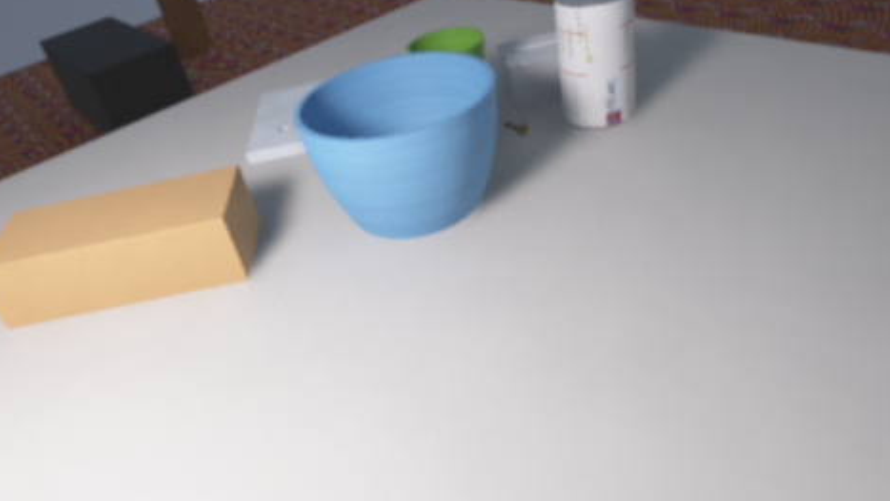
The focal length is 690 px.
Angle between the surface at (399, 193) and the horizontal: 78 degrees
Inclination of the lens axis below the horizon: 36 degrees
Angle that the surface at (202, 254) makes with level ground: 90 degrees
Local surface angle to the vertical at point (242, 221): 0 degrees
